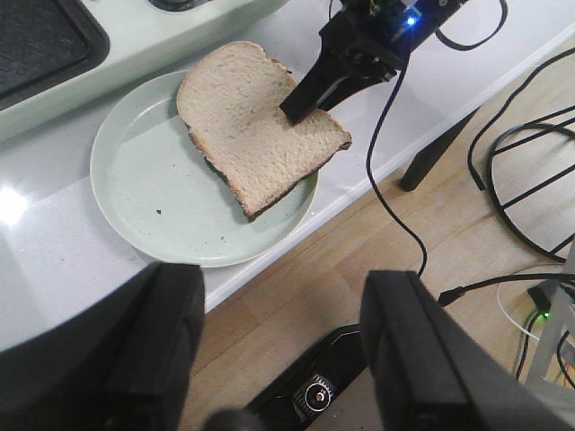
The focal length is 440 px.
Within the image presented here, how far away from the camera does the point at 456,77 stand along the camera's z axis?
0.468m

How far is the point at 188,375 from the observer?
0.101 metres

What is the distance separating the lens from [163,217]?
353 millimetres

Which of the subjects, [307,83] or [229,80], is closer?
[307,83]

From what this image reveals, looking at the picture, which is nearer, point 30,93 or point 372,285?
point 372,285

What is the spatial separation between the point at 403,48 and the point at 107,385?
0.294 meters

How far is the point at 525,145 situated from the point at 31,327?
1482mm

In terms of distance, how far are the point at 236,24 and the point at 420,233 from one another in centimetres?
98.5

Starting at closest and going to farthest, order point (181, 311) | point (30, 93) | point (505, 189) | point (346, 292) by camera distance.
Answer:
point (181, 311), point (30, 93), point (346, 292), point (505, 189)

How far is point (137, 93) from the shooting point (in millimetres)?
379

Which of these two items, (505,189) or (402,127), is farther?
(505,189)

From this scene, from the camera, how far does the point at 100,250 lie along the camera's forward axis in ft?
1.122

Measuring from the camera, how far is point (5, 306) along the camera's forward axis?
0.317 meters

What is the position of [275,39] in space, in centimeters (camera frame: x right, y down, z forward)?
(-1.3, -16.1, 45.6)

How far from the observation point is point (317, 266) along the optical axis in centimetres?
116.8

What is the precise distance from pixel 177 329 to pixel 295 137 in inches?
11.14

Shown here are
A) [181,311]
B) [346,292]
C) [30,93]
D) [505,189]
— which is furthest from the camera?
[505,189]

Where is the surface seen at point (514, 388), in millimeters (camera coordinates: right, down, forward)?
(37, 32, 73)

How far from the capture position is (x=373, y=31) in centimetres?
29.6

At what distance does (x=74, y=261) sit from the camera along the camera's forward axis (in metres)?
0.336

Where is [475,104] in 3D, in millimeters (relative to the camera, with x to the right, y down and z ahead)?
(193, -94, 458)

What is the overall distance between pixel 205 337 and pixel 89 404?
1041 millimetres

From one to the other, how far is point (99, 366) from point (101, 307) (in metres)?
0.015
